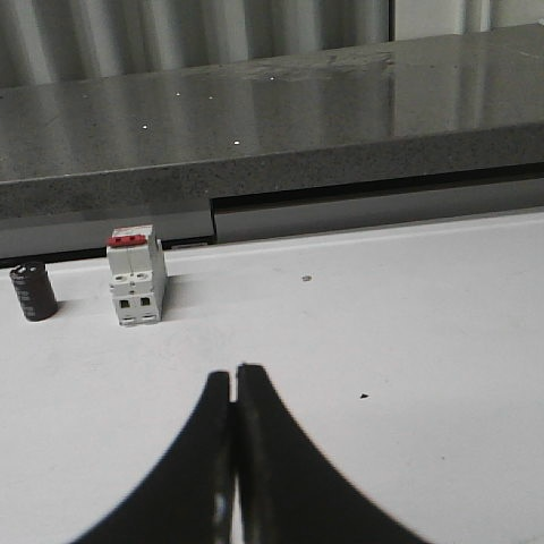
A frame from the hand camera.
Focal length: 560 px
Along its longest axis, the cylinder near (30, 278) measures 0.052 metres.
